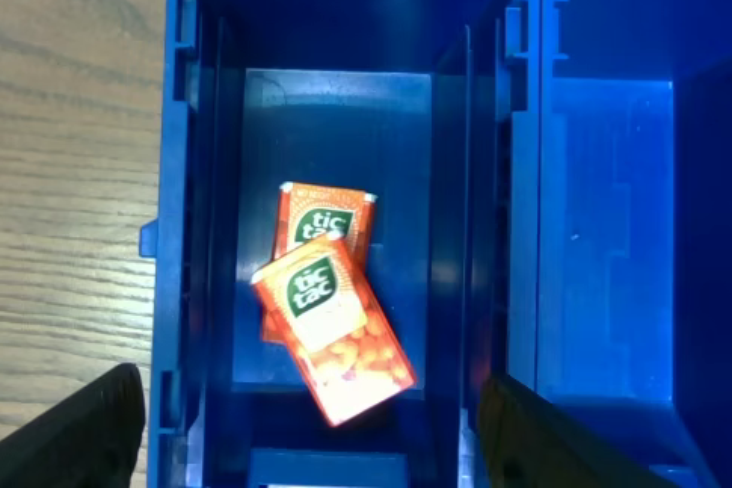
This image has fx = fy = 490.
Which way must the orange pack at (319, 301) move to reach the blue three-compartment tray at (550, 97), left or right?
right
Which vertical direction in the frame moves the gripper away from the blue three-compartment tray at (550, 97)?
down
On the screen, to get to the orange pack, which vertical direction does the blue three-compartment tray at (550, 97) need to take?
down
